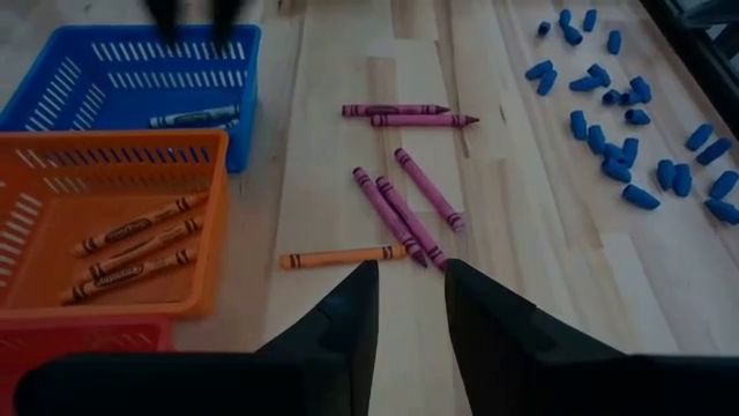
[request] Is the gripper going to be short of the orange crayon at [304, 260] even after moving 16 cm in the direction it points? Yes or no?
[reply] No.
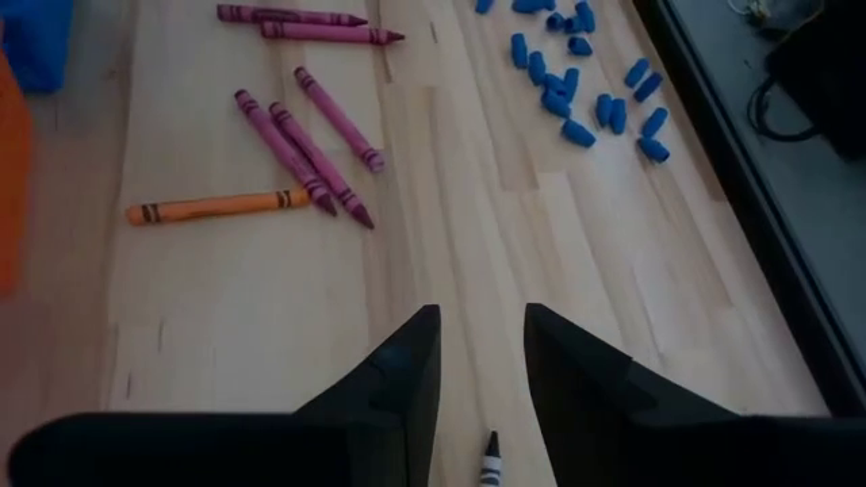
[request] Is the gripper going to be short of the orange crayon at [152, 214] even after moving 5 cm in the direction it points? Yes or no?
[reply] Yes.
